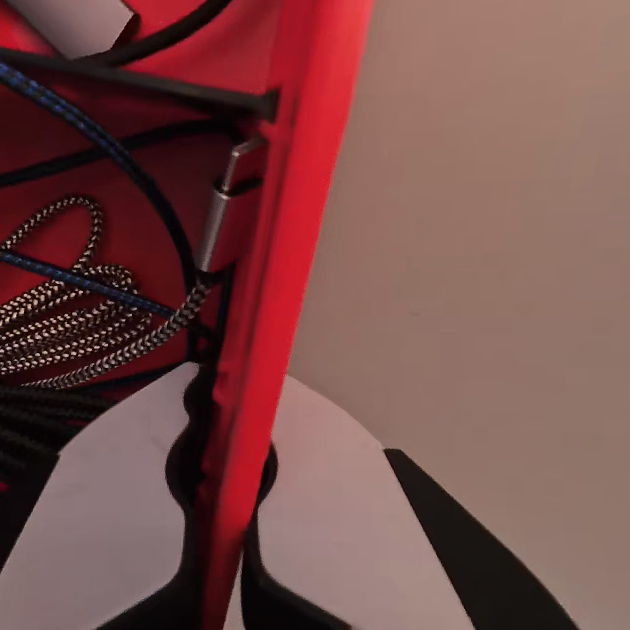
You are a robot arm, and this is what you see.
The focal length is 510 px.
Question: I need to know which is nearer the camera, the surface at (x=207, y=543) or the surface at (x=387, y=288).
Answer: The surface at (x=207, y=543).

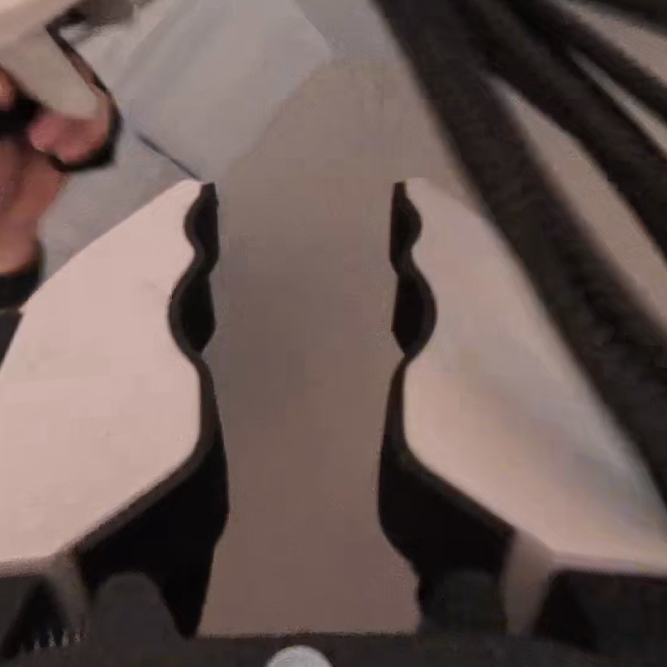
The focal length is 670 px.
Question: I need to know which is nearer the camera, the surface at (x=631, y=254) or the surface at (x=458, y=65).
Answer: The surface at (x=458, y=65).

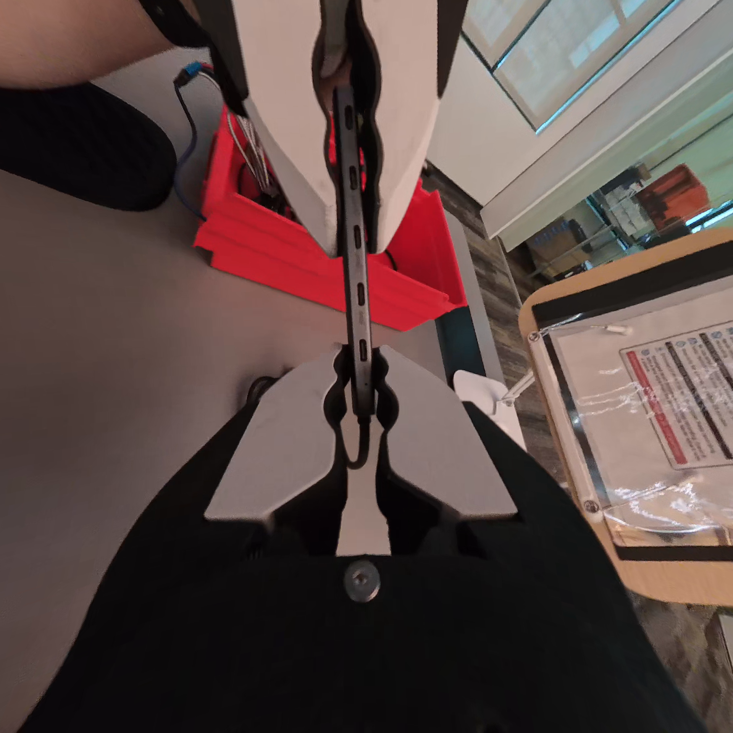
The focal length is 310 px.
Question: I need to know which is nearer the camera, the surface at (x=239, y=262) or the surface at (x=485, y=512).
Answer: The surface at (x=485, y=512).

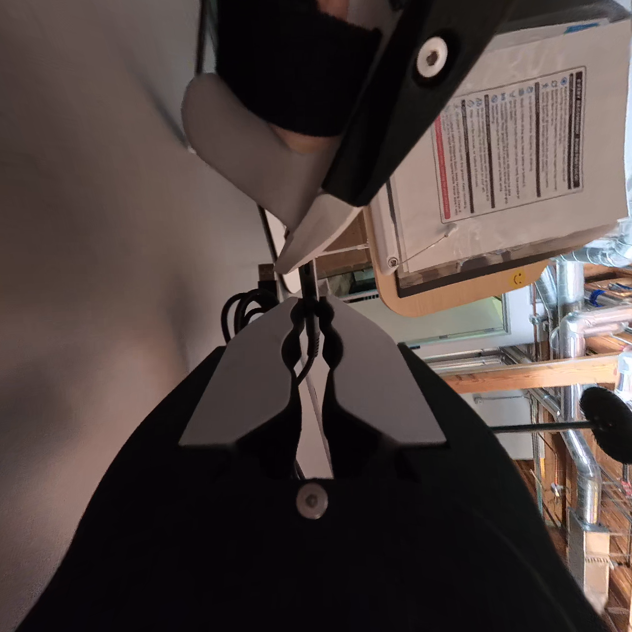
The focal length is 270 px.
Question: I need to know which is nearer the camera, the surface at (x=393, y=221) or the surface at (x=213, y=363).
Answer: The surface at (x=213, y=363).

